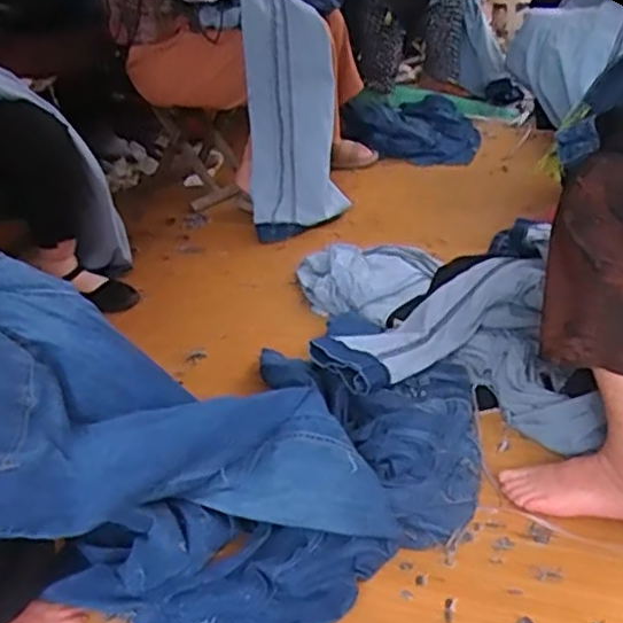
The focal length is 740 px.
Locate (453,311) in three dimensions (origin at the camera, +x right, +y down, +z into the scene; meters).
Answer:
(0.230, 0.000, 1.200)

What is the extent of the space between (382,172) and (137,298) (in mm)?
820

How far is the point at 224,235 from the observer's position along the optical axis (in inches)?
70.03

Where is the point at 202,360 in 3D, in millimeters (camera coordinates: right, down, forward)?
(-194, 88, 1331)

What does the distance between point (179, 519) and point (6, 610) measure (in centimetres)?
21.1

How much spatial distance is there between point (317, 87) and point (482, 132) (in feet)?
2.16

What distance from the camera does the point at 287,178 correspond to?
174.7cm

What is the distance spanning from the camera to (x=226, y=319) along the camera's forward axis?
147.1 centimetres

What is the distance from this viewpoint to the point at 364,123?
2.20 m

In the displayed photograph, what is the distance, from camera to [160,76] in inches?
69.19

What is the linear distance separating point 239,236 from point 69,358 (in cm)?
104.3

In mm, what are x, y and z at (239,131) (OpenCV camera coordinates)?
(-207, -516, 2147)

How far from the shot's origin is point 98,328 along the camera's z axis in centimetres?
76.4

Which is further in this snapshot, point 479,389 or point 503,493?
point 479,389

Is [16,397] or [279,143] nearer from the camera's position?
[16,397]

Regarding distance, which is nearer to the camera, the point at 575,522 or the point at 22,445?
the point at 22,445

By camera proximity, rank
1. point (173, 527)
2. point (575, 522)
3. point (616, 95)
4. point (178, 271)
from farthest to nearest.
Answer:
point (178, 271)
point (616, 95)
point (575, 522)
point (173, 527)

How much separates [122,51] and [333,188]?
56.2 centimetres

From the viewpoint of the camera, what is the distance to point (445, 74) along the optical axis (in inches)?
99.70

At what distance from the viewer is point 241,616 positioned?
0.84 meters

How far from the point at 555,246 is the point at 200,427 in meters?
0.46

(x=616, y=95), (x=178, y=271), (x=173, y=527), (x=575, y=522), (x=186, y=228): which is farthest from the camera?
(x=186, y=228)

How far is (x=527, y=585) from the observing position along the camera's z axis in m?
0.85
